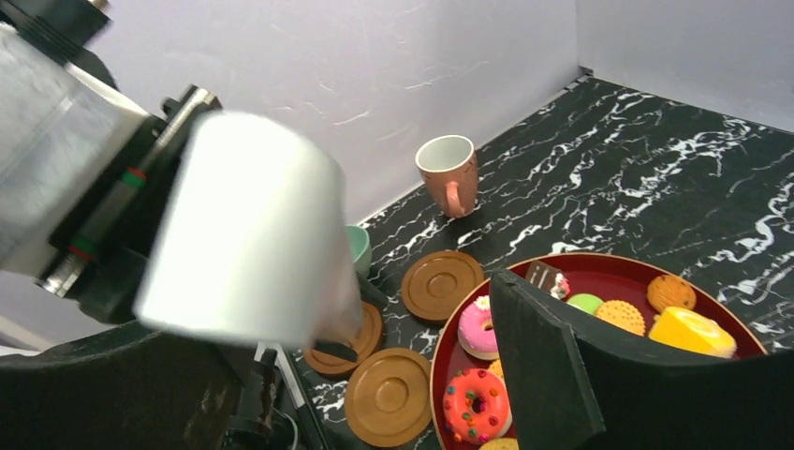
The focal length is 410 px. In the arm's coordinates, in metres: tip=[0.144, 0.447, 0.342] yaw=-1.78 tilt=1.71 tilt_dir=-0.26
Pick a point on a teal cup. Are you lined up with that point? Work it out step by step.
Teal cup: at (365, 248)
Spot straight below the gripper: below the picture
Offset right in the picture: about -0.113 m
Offset up in the picture: about 0.287 m
Picture right, in the arm's axes = (cos(yaw), sin(yaw)) = (cos(-1.78), sin(-1.78)) = (-0.208, -0.978)
Picture up, in the arm's axes = (-sin(yaw), cos(yaw)) = (0.978, -0.208)
Move = offset right * picture right + offset up * picture up = -0.113 * (-0.208, -0.978) + 0.287 * (0.978, -0.208) = (0.304, 0.051) m
Target = tip + move = (0.144, 0.447) + (0.304, 0.051) = (0.448, 0.498) m
Distance to move = sqrt(0.304^2 + 0.051^2) = 0.308 m
Lined up (within 0.02 m)? 0.308 >= 0.02, so no
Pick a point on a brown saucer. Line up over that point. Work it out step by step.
Brown saucer: at (387, 396)
Spot straight below the gripper: below the picture
Offset right in the picture: about -0.105 m
Offset up in the picture: about 0.113 m
Picture right, in the arm's axes = (cos(yaw), sin(yaw)) = (cos(-1.78), sin(-1.78)) = (-0.208, -0.978)
Picture up, in the arm's axes = (-sin(yaw), cos(yaw)) = (0.978, -0.208)
Move = offset right * picture right + offset up * picture up = -0.105 * (-0.208, -0.978) + 0.113 * (0.978, -0.208) = (0.132, 0.079) m
Target = tip + move = (0.144, 0.447) + (0.132, 0.079) = (0.276, 0.526) m
Distance to move = sqrt(0.132^2 + 0.079^2) = 0.154 m
Lined up to begin with (within 0.02 m)? 0.154 >= 0.02, so no
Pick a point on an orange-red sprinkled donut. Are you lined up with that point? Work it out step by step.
Orange-red sprinkled donut: at (477, 416)
Spot straight below the gripper: below the picture
Offset right in the picture: about -0.005 m
Offset up in the picture: about 0.064 m
Picture right, in the arm's axes = (cos(yaw), sin(yaw)) = (cos(-1.78), sin(-1.78)) = (-0.208, -0.978)
Picture up, in the arm's axes = (-sin(yaw), cos(yaw)) = (0.978, -0.208)
Move = offset right * picture right + offset up * picture up = -0.005 * (-0.208, -0.978) + 0.064 * (0.978, -0.208) = (0.064, -0.008) m
Target = tip + move = (0.144, 0.447) + (0.064, -0.008) = (0.208, 0.439) m
Distance to move = sqrt(0.064^2 + (-0.008)^2) = 0.064 m
Lined up (within 0.02 m)? 0.064 >= 0.02, so no
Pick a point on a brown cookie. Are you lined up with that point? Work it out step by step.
Brown cookie: at (670, 292)
Spot straight below the gripper: below the picture
Offset right in the picture: about 0.208 m
Offset up in the picture: about 0.161 m
Picture right, in the arm's axes = (cos(yaw), sin(yaw)) = (cos(-1.78), sin(-1.78)) = (-0.208, -0.978)
Picture up, in the arm's axes = (-sin(yaw), cos(yaw)) = (0.978, -0.208)
Move = offset right * picture right + offset up * picture up = 0.208 * (-0.208, -0.978) + 0.161 * (0.978, -0.208) = (0.114, -0.237) m
Target = tip + move = (0.144, 0.447) + (0.114, -0.237) = (0.258, 0.210) m
Distance to move = sqrt(0.114^2 + (-0.237)^2) = 0.263 m
Lined up (within 0.02 m)? 0.263 >= 0.02, so no
